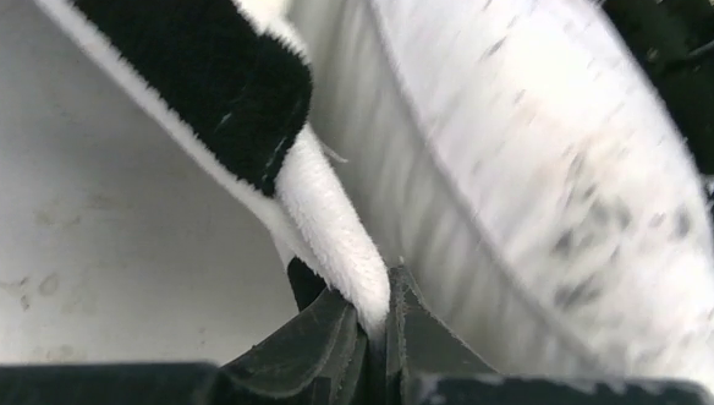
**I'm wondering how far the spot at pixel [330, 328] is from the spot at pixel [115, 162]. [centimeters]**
21.6 cm.

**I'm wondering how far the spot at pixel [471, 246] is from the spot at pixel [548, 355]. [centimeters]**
3.5 cm.

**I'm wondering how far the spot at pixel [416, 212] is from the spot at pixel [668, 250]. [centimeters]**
6.6 cm.

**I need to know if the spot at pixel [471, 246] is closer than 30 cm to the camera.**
Yes.

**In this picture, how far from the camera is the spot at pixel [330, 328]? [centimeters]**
9.6 cm.

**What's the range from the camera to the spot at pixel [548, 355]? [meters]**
0.134 m.

